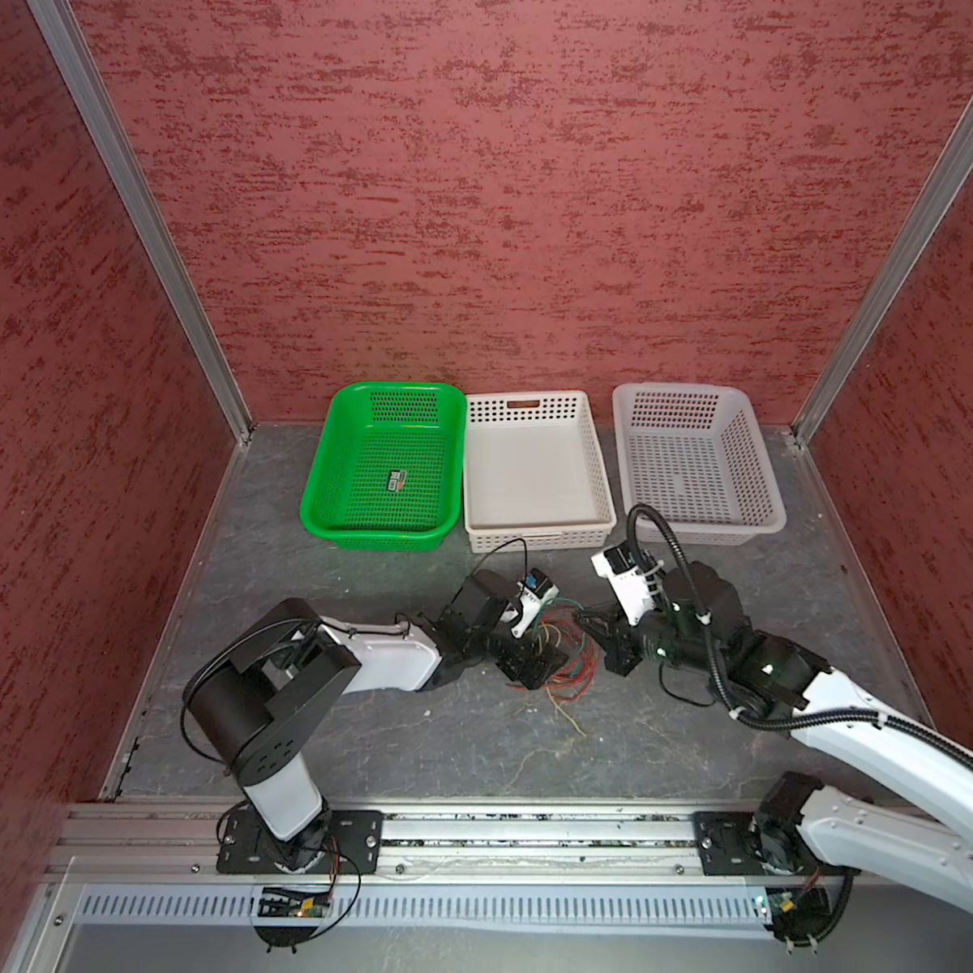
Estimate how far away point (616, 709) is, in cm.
87.2
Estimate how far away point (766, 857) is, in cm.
72.9
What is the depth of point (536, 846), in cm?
76.3
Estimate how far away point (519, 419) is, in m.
1.240
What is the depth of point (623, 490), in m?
1.014
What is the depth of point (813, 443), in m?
1.283
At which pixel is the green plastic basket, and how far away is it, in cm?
(386, 473), 116.4 cm
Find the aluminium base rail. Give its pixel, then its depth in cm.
(422, 845), 76.3 cm
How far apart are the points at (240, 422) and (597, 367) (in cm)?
75.6
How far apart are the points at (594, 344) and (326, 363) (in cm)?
52.7
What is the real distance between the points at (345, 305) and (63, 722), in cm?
75.2
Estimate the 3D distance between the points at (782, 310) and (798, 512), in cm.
37.7
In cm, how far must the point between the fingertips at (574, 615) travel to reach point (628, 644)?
10.3
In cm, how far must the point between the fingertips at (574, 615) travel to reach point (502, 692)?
20.8
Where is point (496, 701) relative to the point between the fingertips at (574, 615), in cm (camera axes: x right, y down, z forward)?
-10.2, 15.3, 10.7
